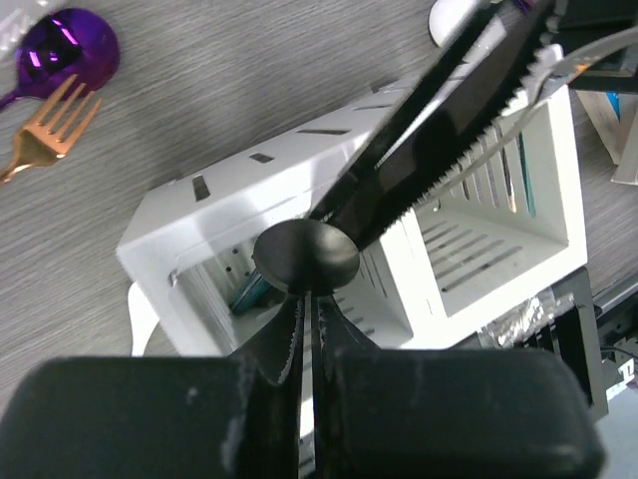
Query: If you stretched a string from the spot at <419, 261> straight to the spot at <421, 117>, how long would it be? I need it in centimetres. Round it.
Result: About 7 centimeters.
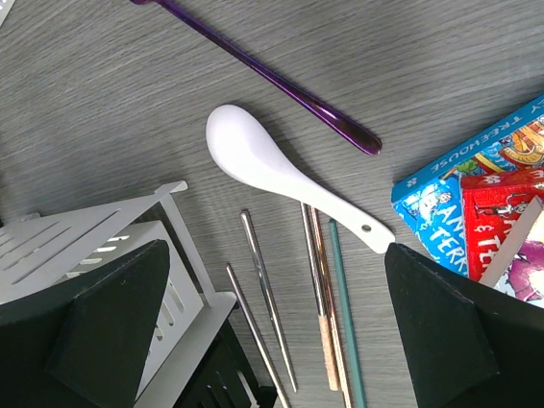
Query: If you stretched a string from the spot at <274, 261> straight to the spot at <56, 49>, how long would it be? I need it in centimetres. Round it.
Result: About 21 centimeters.
